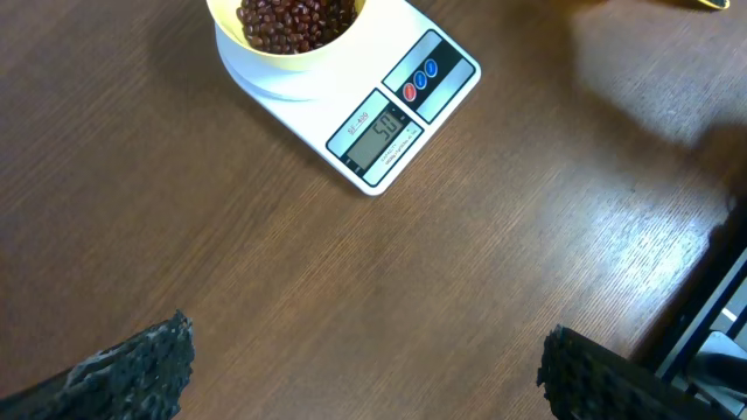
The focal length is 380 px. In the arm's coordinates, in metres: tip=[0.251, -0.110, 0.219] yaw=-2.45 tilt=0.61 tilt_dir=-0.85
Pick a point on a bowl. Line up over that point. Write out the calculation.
Bowl: pixel (292, 26)
Spot straight below the gripper: (376, 291)
Gap right in the picture ≈ -0.069 m
Gap up in the picture ≈ 0.208 m
Picture right, in the arm's axes = (cos(yaw), sin(yaw)) = (cos(-2.45), sin(-2.45)) = (-0.770, -0.638)
Picture up, in the arm's axes = (-sin(yaw), cos(yaw)) = (0.638, -0.770)
Move = gap right * picture right + gap up * picture up = -0.069 * (-0.770, -0.638) + 0.208 * (0.638, -0.770) = (0.186, -0.116) m
Goal = tip + move = (0.251, -0.110) + (0.186, -0.116) = (0.437, -0.226) m
Distance to move = sqrt(0.186^2 + (-0.116)^2) = 0.219 m
Lined up to begin with (within 0.02 m)? 0.219 >= 0.02, so no
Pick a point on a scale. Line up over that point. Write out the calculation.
Scale: pixel (390, 123)
Spot straight below the gripper: (376, 291)
Gap right in the picture ≈ 0.010 m
Gap up in the picture ≈ 0.141 m
Picture right, in the arm's axes = (cos(yaw), sin(yaw)) = (cos(-2.45), sin(-2.45)) = (-0.770, -0.638)
Picture up, in the arm's axes = (-sin(yaw), cos(yaw)) = (0.638, -0.770)
Move = gap right * picture right + gap up * picture up = 0.010 * (-0.770, -0.638) + 0.141 * (0.638, -0.770) = (0.082, -0.115) m
Goal = tip + move = (0.251, -0.110) + (0.082, -0.115) = (0.333, -0.225) m
Distance to move = sqrt(0.082^2 + (-0.115)^2) = 0.141 m
Lined up to begin with (within 0.02 m)? 0.141 >= 0.02, so no
